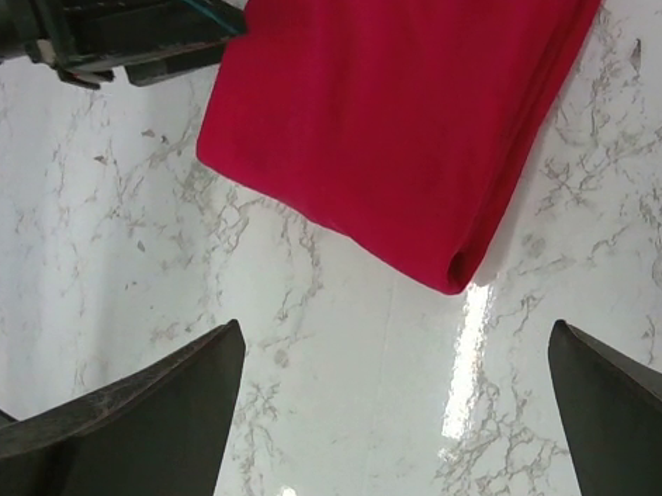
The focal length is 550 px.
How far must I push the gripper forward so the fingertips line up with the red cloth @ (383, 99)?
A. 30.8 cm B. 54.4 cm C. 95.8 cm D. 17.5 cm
D
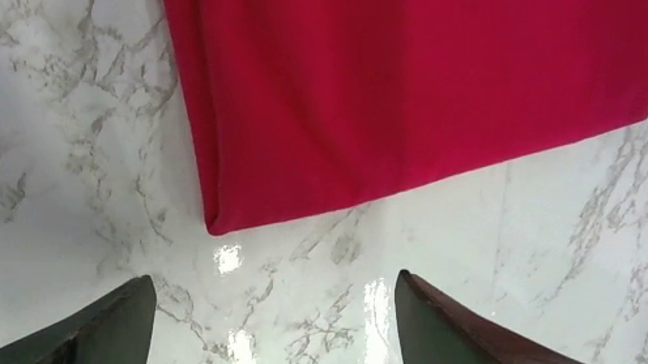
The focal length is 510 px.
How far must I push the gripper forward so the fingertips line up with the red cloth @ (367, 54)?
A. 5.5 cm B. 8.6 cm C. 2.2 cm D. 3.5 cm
A
